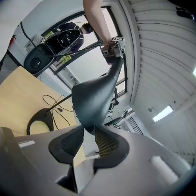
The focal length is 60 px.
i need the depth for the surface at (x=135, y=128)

That's 643.1 cm.

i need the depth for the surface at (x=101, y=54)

That's 142.9 cm.

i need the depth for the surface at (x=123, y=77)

That's 241.5 cm.

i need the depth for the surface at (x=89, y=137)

That's 190.1 cm.

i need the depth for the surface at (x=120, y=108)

That's 274.0 cm.

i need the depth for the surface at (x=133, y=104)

That's 377.8 cm.

